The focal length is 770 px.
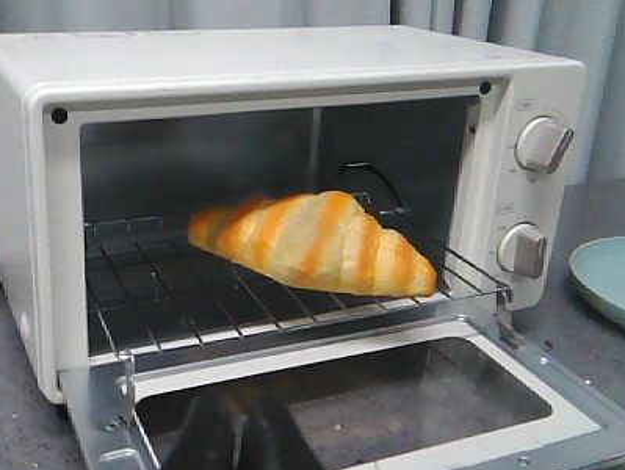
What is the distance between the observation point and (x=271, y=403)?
106mm

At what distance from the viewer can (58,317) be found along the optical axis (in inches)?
16.16

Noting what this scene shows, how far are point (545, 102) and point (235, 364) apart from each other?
0.837 feet

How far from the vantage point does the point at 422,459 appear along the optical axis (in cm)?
39.5

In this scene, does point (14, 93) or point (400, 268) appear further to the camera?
point (400, 268)

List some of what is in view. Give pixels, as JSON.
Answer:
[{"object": "open cream oven", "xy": [207, 52]}]

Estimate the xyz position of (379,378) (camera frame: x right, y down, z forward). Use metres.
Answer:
(0.044, 0.095, 0.519)

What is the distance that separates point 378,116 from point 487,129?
0.367ft

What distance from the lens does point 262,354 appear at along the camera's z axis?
0.461 meters

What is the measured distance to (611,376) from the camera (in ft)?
1.800

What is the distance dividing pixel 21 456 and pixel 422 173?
325 millimetres

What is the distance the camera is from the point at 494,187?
51.5 centimetres

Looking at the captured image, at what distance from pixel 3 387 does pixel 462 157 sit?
332mm

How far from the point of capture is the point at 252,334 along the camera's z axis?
475 mm

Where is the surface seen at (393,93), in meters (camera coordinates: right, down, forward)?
(0.047, -0.082, 0.453)

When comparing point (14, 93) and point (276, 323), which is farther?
point (276, 323)

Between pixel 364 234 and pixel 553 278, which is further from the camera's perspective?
pixel 553 278

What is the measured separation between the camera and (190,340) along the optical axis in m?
0.467
